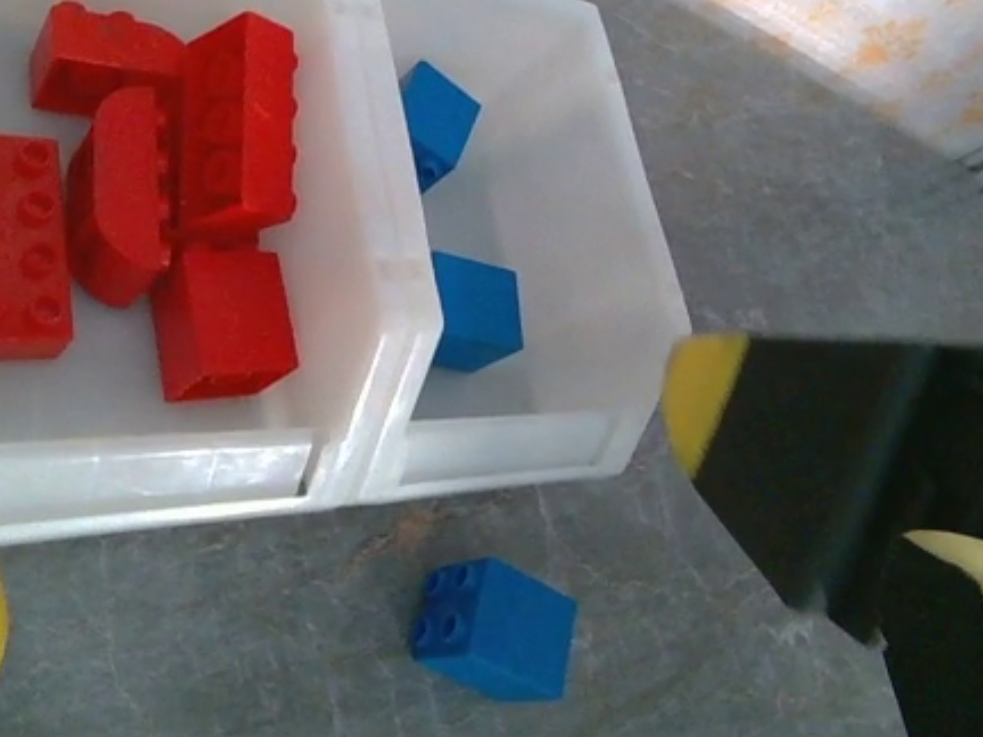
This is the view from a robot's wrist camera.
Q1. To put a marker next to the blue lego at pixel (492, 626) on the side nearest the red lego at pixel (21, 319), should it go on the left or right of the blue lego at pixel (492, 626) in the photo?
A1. left

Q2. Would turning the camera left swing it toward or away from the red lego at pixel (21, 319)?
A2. toward

